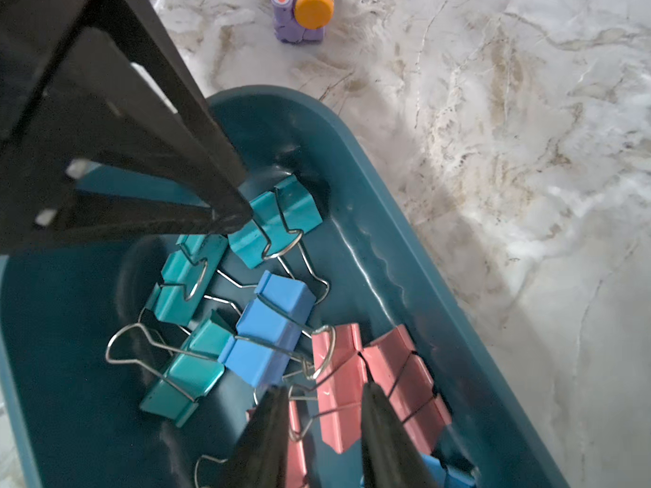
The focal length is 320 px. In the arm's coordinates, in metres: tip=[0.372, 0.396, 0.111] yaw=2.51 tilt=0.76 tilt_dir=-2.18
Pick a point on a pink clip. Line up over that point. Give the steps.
Pink clip: pixel (339, 378)
Spot straight below the gripper: (329, 370)
Gap right in the picture ≈ 0.005 m
Gap up in the picture ≈ -0.004 m
Picture right, in the arm's axes = (cos(yaw), sin(yaw)) = (cos(2.51), sin(2.51)) = (-0.807, 0.590)
Picture up, in the arm's axes = (-sin(yaw), cos(yaw)) = (-0.590, -0.807)
Move = gap right * picture right + gap up * picture up = 0.005 * (-0.807, 0.590) + (-0.004) * (-0.590, -0.807) = (-0.002, 0.006) m
Target = tip + move = (0.372, 0.396) + (-0.002, 0.006) = (0.370, 0.402) m
Distance to move = sqrt((-0.002)^2 + 0.006^2) = 0.006 m
Lined up already (within 0.02 m)? 0.006 < 0.02, so yes
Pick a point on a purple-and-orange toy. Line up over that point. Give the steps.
Purple-and-orange toy: pixel (300, 0)
Spot straight below the gripper: (329, 370)
Gap right in the picture ≈ -0.019 m
Gap up in the picture ≈ 0.197 m
Picture right, in the arm's axes = (cos(yaw), sin(yaw)) = (cos(2.51), sin(2.51)) = (-0.807, 0.590)
Picture up, in the arm's axes = (-sin(yaw), cos(yaw)) = (-0.590, -0.807)
Move = gap right * picture right + gap up * picture up = -0.019 * (-0.807, 0.590) + 0.197 * (-0.590, -0.807) = (-0.101, -0.170) m
Target = tip + move = (0.372, 0.396) + (-0.101, -0.170) = (0.271, 0.226) m
Distance to move = sqrt((-0.101)^2 + (-0.170)^2) = 0.198 m
Lined up already (within 0.02 m)? 0.198 >= 0.02, so no
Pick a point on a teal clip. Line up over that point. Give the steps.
Teal clip: pixel (280, 213)
Spot straight below the gripper: (329, 370)
Gap right in the picture ≈ -0.027 m
Gap up in the picture ≈ 0.074 m
Picture right, in the arm's axes = (cos(yaw), sin(yaw)) = (cos(2.51), sin(2.51)) = (-0.807, 0.590)
Picture up, in the arm's axes = (-sin(yaw), cos(yaw)) = (-0.590, -0.807)
Move = gap right * picture right + gap up * picture up = -0.027 * (-0.807, 0.590) + 0.074 * (-0.590, -0.807) = (-0.022, -0.076) m
Target = tip + move = (0.372, 0.396) + (-0.022, -0.076) = (0.350, 0.320) m
Distance to move = sqrt((-0.022)^2 + (-0.076)^2) = 0.079 m
Lined up already (within 0.02 m)? 0.079 >= 0.02, so no
